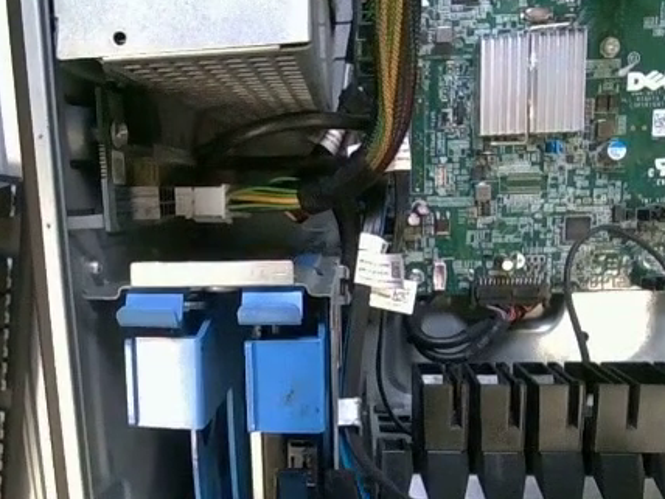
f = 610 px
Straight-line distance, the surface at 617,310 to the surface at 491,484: 12.8cm.
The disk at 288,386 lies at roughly 16.5cm from the camera.
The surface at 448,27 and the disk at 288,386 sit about 19.5cm from each other.
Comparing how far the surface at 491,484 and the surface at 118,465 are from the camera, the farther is the surface at 491,484.
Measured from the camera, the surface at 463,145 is 29.4cm away.
